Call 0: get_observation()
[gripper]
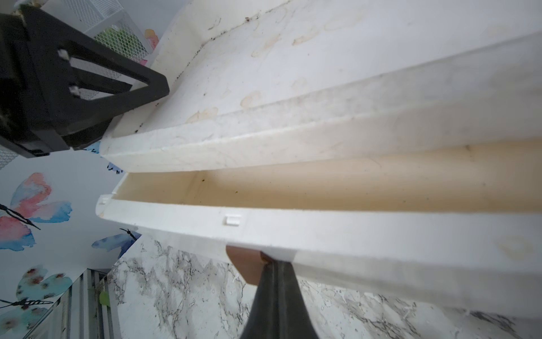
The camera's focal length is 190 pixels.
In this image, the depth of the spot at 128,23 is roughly 26.3 cm.
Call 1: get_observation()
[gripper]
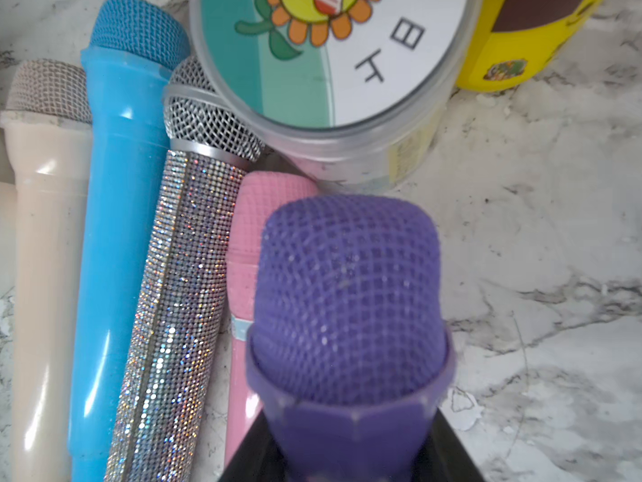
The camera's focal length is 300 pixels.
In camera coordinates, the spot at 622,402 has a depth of 13.4 cm.
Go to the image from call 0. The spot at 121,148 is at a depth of 12.7 cm.
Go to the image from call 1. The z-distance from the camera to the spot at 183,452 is 15.5 cm.
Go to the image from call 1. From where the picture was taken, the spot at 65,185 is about 16.3 cm away.
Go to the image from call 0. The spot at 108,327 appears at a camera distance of 35.8 cm.
